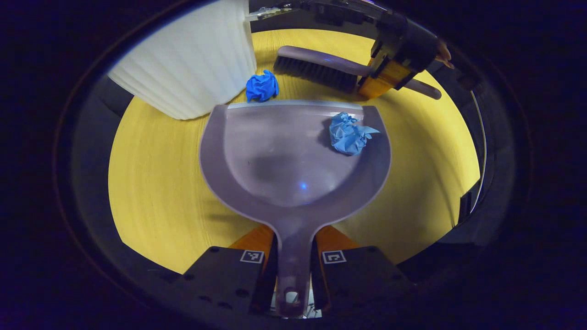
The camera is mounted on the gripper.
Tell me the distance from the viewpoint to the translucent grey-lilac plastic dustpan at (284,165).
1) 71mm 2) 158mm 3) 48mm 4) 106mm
2
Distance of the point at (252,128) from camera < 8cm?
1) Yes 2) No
2
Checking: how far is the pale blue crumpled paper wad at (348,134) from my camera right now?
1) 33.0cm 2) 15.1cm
2
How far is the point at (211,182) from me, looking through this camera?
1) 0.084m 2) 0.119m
2
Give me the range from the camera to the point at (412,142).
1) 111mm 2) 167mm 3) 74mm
2
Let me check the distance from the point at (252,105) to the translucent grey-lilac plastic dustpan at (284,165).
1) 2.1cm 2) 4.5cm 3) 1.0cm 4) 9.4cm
4
